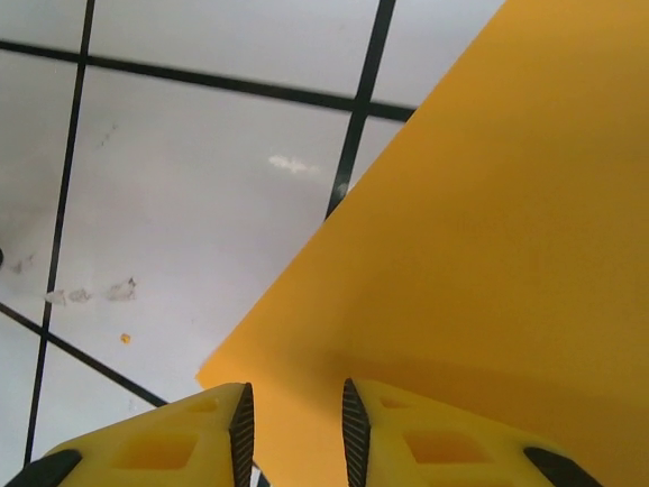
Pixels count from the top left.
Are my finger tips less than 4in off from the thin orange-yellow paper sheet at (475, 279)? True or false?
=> true
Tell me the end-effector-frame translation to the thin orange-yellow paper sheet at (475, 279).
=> right 1.5in, up 0.8in, forward 0.6in
